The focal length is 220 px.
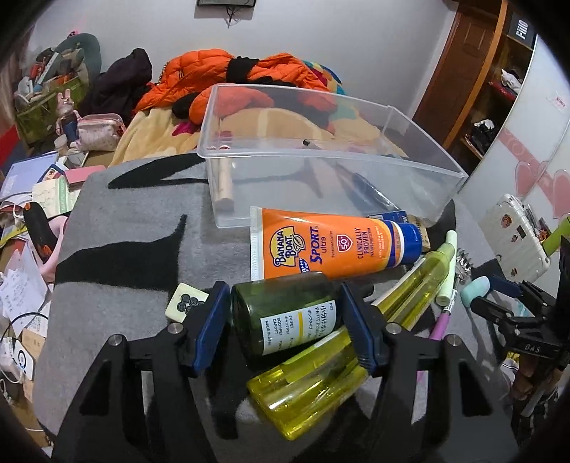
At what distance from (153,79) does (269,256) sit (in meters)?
1.840

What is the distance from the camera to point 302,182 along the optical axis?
5.78 inches

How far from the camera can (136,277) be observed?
0.417ft

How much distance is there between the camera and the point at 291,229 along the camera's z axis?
15.1 cm

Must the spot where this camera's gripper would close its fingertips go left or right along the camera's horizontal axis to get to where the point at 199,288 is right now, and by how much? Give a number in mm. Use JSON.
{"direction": "left", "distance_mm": 58}

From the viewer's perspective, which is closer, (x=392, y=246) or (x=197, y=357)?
(x=197, y=357)

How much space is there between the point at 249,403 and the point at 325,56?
2.054m

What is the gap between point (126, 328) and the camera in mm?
105

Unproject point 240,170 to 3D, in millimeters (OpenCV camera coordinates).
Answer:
(-27, -36, 127)

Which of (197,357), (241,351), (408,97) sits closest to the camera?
(197,357)

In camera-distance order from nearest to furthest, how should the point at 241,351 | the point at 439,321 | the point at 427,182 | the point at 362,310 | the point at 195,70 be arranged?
the point at 362,310 → the point at 241,351 → the point at 439,321 → the point at 427,182 → the point at 195,70

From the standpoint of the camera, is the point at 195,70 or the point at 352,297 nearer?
the point at 352,297

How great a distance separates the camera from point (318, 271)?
0.125 m

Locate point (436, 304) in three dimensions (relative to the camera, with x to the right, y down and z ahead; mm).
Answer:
(143, 70, 161)

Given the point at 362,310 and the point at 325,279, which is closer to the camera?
the point at 362,310

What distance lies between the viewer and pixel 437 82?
146.8 cm

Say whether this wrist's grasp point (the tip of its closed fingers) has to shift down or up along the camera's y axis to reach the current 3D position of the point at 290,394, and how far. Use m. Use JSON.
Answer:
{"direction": "down", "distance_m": 0.044}

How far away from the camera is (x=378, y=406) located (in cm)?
4.2

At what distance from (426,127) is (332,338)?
8.333 ft

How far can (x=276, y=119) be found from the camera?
0.251 metres

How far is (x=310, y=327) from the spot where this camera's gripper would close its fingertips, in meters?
0.035

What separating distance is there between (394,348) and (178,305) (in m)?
0.115

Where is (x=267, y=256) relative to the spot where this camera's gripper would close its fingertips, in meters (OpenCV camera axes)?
(-0.012, -0.017, 0.017)

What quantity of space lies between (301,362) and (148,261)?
124 mm

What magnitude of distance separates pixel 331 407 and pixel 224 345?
73 mm

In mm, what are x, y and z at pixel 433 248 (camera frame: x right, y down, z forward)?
(164, 21, 203)

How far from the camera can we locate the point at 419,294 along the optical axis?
0.416 ft
